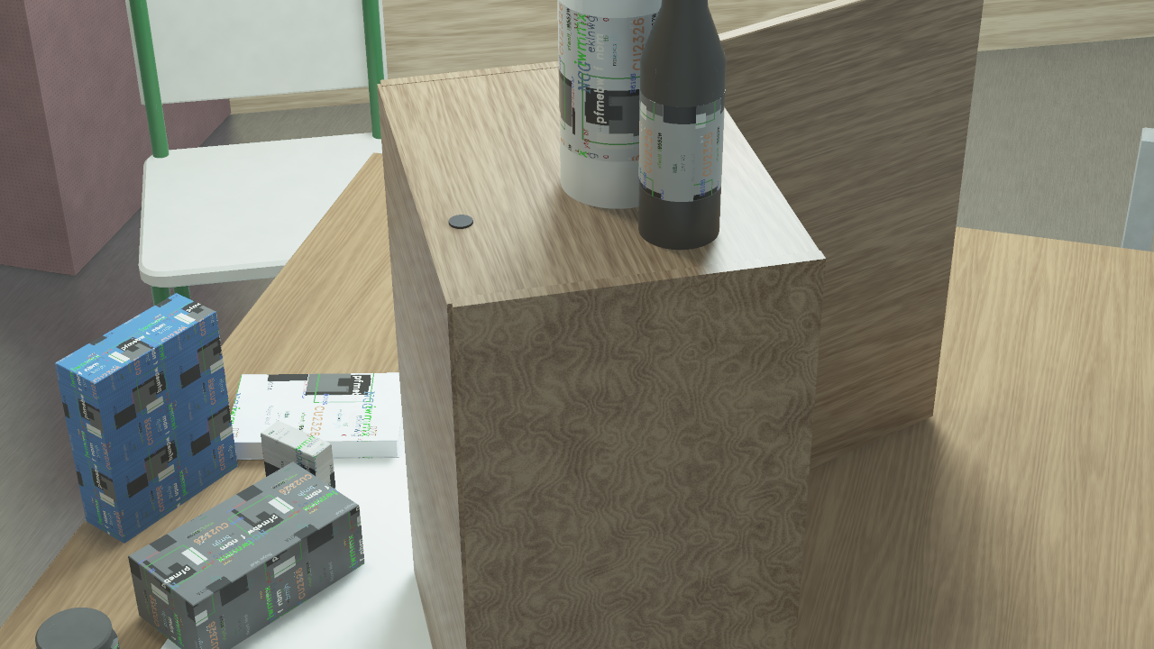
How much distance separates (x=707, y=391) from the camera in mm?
1355

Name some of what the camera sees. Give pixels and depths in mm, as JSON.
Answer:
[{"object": "coin", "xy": [461, 222], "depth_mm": 1359}, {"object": "book", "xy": [322, 412], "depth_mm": 2047}]

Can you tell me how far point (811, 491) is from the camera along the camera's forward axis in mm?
1962

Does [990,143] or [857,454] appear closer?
[857,454]

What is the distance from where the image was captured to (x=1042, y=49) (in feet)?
15.002

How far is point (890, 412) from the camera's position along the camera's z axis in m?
2.020

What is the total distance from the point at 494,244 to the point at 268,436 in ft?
2.129

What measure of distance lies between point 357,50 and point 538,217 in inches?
72.15

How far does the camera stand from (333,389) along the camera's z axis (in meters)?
2.083

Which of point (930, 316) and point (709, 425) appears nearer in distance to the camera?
point (709, 425)

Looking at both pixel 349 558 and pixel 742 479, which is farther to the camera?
pixel 349 558

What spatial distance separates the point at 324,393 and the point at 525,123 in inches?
26.65

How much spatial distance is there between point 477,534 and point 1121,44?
3.625 meters

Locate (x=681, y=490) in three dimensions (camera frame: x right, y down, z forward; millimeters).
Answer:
(80, 127, 1401)

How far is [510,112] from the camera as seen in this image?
1.513 meters

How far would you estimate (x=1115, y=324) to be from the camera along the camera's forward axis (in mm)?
2227

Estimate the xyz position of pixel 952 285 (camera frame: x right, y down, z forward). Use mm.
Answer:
(474, -49, 2306)

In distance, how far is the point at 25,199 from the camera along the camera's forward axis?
3.633 meters
